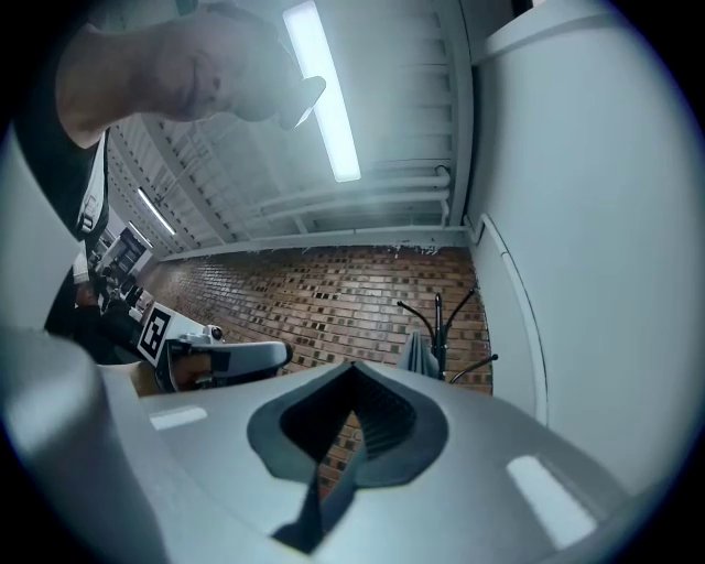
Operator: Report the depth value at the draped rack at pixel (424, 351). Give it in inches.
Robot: around 14.9 in
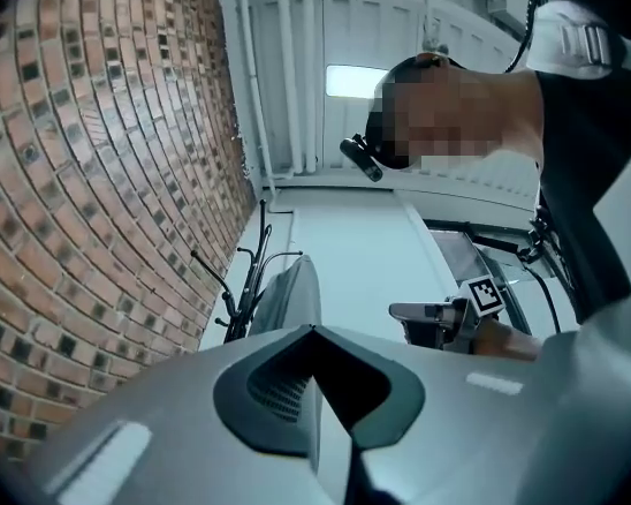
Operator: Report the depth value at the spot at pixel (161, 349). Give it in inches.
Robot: around 17.8 in
